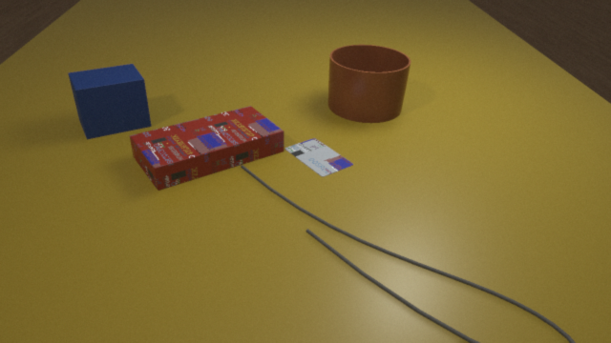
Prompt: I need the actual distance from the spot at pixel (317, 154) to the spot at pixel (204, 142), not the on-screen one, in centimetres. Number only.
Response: 15.3

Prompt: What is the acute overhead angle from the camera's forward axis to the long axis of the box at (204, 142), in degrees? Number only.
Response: 54

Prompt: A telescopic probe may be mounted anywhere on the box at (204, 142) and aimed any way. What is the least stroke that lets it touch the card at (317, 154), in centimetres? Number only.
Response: 0.6

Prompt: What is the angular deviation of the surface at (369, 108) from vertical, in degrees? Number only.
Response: 2

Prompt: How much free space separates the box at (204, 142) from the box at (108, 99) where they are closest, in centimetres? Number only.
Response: 7.1

